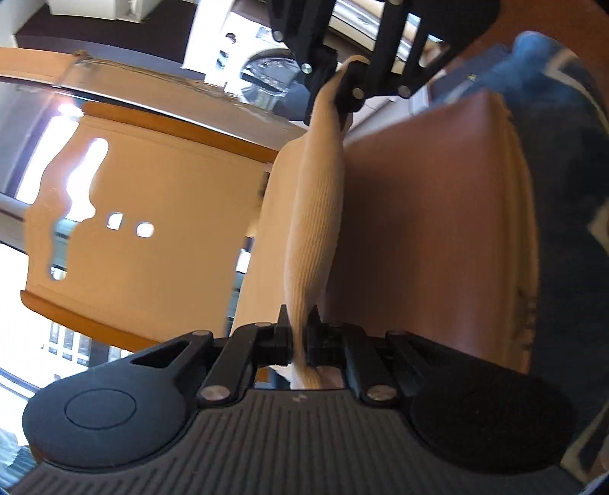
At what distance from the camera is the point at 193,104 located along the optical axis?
493 millimetres

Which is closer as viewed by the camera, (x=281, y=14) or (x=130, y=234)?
(x=281, y=14)

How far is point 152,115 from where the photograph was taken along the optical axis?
0.397 metres

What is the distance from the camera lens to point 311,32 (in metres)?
0.103

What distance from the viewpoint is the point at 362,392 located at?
0.059 meters

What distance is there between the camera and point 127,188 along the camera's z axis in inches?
15.04

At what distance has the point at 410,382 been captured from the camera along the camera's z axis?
6.6 centimetres

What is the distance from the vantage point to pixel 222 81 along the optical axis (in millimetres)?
1243

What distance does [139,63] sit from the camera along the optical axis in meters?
1.317

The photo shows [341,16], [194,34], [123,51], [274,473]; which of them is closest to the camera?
[274,473]

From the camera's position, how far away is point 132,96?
1.495 feet

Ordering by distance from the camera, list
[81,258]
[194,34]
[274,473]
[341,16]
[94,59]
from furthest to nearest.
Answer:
[194,34] → [341,16] → [94,59] → [81,258] → [274,473]

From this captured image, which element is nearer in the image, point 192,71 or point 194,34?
point 194,34

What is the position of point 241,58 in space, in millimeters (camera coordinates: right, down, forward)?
(-262, -847, 1080)

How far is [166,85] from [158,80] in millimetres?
23

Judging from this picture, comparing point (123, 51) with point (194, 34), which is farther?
point (123, 51)

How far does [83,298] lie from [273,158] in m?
0.388

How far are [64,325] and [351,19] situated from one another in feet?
4.406

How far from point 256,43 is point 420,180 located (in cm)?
118.1

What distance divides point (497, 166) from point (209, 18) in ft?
4.548

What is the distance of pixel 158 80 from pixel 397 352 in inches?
23.91

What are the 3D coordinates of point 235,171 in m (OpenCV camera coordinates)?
(-0.102, -0.118, 0.443)

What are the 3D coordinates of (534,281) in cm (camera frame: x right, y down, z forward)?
(14.6, 2.3, 13.0)
